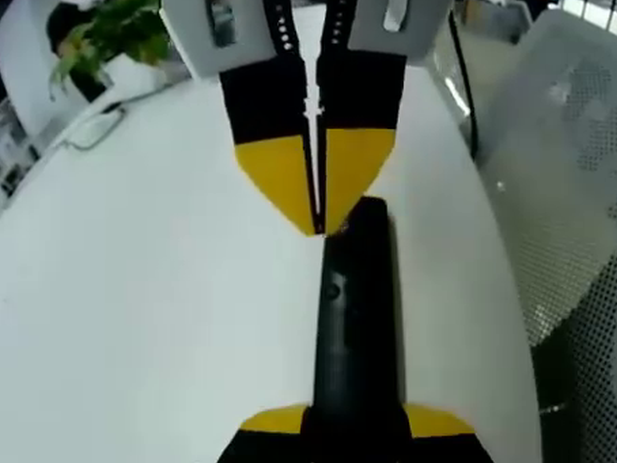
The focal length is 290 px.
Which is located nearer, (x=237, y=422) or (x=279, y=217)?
(x=237, y=422)

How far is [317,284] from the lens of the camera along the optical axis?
165 millimetres

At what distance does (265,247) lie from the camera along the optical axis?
7.41 inches

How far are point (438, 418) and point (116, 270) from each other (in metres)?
0.250

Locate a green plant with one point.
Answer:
(113,34)

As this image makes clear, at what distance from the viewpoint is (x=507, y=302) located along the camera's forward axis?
13.2cm

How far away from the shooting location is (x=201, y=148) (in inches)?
11.46

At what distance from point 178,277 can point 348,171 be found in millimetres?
153

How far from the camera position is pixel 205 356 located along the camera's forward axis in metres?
0.149

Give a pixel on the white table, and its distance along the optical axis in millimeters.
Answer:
(140, 346), 160 millimeters

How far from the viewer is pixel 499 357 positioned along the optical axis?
0.377ft

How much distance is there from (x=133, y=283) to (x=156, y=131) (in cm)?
26.7

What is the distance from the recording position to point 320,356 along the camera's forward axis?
5.05 inches

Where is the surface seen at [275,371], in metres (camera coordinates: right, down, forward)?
(-0.020, 0.072, 0.137)

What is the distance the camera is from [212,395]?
134 millimetres

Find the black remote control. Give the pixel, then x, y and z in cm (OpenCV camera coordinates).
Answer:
(354, 333), at (2.1, 4.8, 12.9)

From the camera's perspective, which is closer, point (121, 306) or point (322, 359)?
point (322, 359)

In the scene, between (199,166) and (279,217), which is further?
(199,166)

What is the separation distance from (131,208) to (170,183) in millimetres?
50

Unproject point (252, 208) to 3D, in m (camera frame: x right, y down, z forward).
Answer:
(-0.043, -0.018, 0.214)
